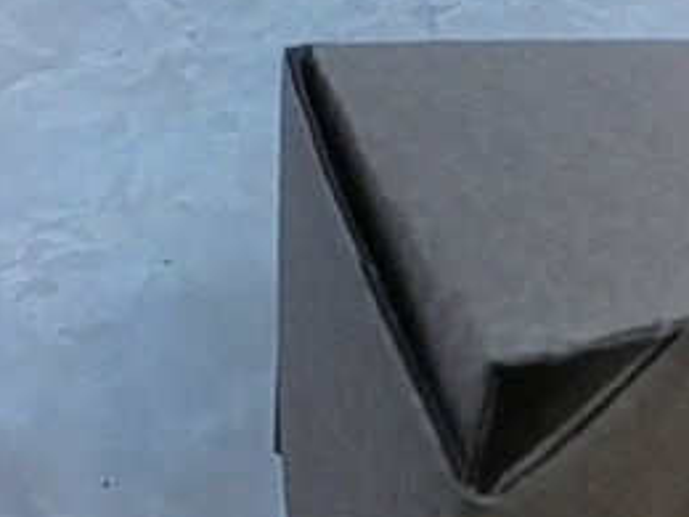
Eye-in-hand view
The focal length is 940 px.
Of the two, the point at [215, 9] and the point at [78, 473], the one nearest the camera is the point at [78, 473].
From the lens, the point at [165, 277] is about 21.6 centimetres away.
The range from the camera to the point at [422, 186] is 6.8 centimetres.
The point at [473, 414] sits 5.5 centimetres from the camera.
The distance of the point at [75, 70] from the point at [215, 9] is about 5.8 centimetres.
